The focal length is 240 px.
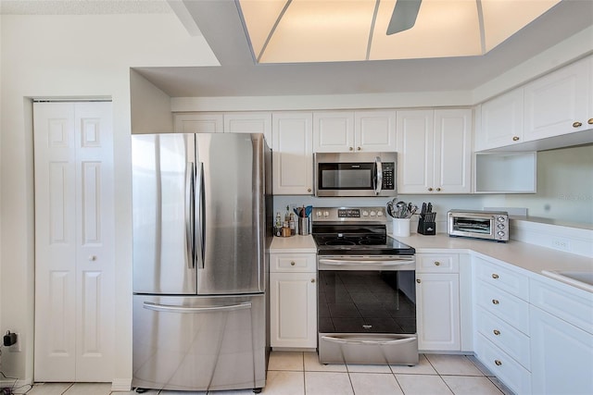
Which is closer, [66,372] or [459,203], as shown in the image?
[66,372]

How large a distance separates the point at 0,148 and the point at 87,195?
2.25 ft

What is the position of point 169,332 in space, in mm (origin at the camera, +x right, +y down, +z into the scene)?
(-888, 943, 1666)

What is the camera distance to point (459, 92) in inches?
88.6

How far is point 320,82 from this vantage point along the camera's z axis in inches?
80.2

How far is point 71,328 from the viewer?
5.85ft

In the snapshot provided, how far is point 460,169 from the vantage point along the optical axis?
2332 millimetres

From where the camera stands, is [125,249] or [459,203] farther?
[459,203]

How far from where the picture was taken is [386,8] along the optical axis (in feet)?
5.05

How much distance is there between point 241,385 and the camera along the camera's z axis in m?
1.67

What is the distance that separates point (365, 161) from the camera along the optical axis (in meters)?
2.33

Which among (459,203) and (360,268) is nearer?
(360,268)

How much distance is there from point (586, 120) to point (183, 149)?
251 cm

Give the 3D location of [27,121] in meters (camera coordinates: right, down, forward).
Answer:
(-1.99, -0.56, 1.76)

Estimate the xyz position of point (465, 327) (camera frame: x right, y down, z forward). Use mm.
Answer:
(1358, 1049, 1919)

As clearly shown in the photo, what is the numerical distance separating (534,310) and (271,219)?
6.20 feet

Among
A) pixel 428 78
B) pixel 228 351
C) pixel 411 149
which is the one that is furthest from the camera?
pixel 411 149

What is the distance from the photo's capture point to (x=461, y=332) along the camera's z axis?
1922 millimetres

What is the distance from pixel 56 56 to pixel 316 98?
2027mm

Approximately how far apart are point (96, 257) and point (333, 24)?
239cm

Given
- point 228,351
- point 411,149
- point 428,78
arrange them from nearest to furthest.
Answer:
point 228,351, point 428,78, point 411,149

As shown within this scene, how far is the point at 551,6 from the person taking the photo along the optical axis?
121 cm

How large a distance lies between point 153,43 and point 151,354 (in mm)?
2243
